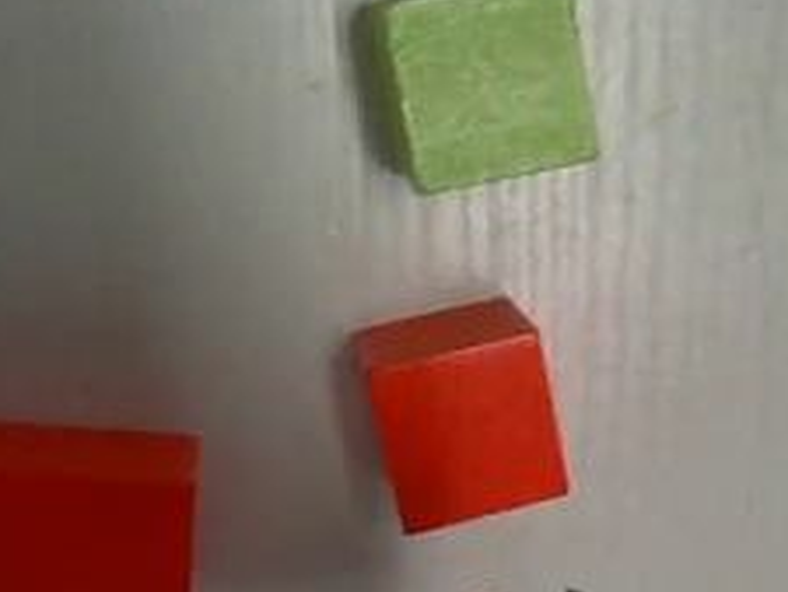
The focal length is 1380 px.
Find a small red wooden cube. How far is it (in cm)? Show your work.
Location: (457, 408)
Edges: (436, 311), (493, 517)
Apparent size = √((493 - 436)² + (517 - 311)²) = 214 px
True size ≈ 3.2 cm
Depth = focal length × true size / apparent size = 1380 × 3.2 / 214 = 20.6 cm
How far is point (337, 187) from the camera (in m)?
0.20
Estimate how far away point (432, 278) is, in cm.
20.9
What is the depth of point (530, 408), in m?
0.19
